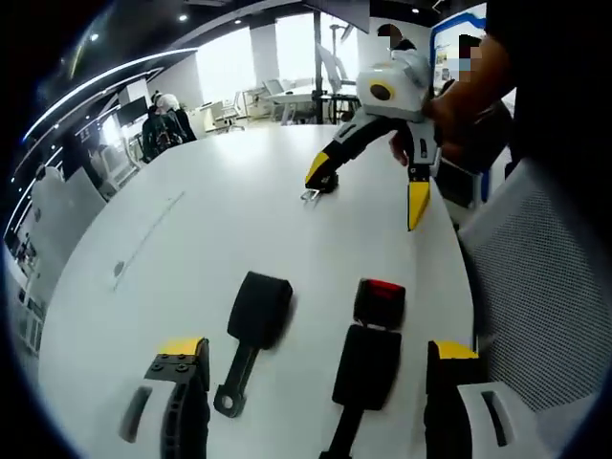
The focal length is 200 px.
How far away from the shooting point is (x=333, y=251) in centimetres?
25.3

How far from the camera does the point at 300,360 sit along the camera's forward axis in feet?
0.559

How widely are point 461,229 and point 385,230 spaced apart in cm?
14.4

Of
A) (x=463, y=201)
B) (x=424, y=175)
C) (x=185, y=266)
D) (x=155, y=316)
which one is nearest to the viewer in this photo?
(x=424, y=175)

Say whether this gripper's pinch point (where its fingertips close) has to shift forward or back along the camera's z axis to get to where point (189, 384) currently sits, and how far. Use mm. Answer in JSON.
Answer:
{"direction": "back", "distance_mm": 66}

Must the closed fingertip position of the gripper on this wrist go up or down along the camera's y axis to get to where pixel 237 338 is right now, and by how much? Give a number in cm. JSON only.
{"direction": "down", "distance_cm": 3.2}

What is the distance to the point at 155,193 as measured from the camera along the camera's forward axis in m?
0.421

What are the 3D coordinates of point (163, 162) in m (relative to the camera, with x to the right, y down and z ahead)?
(-0.621, -0.339, 0.601)

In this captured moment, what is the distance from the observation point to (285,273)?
23.6cm

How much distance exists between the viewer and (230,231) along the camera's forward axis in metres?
0.289

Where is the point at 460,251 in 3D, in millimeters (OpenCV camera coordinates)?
(208, 8, 240)

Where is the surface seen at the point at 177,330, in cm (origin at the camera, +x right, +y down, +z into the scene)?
(-16.9, 10.4, 18.8)

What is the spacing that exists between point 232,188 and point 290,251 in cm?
21.3

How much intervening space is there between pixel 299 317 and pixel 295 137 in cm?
52.5

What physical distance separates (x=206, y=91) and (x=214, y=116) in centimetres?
114.4

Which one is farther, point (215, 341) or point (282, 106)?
point (282, 106)

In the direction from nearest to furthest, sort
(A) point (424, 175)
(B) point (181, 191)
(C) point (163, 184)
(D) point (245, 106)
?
(A) point (424, 175) < (B) point (181, 191) < (C) point (163, 184) < (D) point (245, 106)

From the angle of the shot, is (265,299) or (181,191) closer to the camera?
(265,299)

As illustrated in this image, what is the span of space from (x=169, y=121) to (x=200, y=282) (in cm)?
261.0

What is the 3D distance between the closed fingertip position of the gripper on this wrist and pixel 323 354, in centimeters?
7.4

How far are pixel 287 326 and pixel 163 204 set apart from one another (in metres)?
0.419

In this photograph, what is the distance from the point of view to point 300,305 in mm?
209

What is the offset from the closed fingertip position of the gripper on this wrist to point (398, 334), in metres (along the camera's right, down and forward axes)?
(0.067, 0.018, 0.037)

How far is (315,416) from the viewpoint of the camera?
0.133m

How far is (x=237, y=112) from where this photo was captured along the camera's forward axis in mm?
3048

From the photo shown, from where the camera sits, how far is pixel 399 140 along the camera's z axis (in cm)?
22.7

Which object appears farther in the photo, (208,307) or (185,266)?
(185,266)
